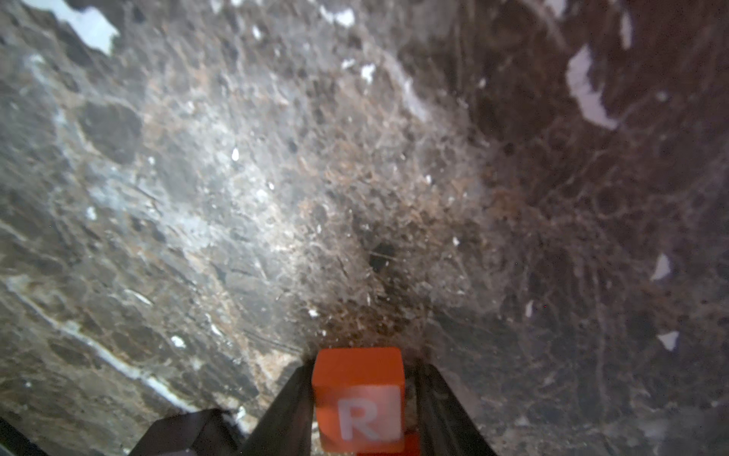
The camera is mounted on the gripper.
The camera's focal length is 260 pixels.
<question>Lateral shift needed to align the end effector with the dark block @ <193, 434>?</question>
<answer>Left by 63 mm.</answer>
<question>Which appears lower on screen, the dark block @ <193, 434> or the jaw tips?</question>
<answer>The dark block @ <193, 434>.</answer>
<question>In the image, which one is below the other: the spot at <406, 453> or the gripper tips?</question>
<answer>The spot at <406, 453>.</answer>
